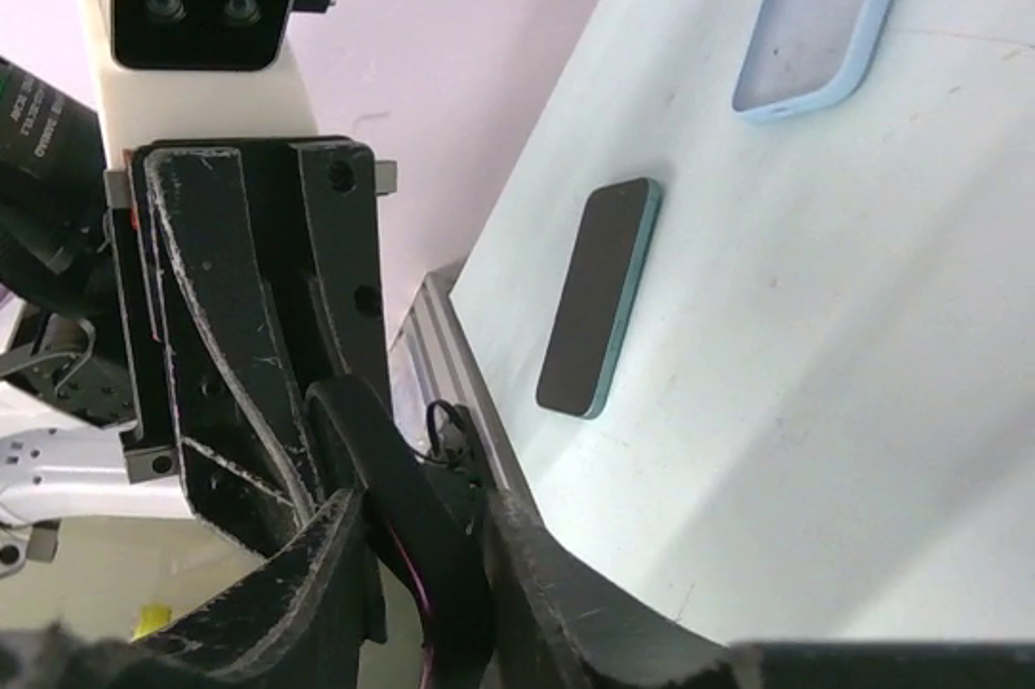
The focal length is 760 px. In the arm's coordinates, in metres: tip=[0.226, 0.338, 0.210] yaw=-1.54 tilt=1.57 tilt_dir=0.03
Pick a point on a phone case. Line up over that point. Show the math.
Phone case: pixel (825, 6)
Going straight down, the gripper lands at: (421, 491)
Offset right in the image ≈ 0.063 m
Offset up in the image ≈ 0.279 m
Image right, in the arm's axes = (cos(yaw), sin(yaw)) = (cos(-1.54), sin(-1.54)) = (0.031, -1.000)
Image up, in the arm's axes = (-sin(yaw), cos(yaw)) = (1.000, 0.031)
Move = offset right × image right + offset up × image up = 0.063 × (0.031, -1.000) + 0.279 × (1.000, 0.031) = (0.281, -0.054) m
New position = tip + move = (0.226, 0.338) + (0.281, -0.054) = (0.507, 0.284) m
Distance to move = √(0.281² + (-0.054)²) = 0.286 m
Lined up before moving (within 0.02 m)? 0.286 ≥ 0.02, so no
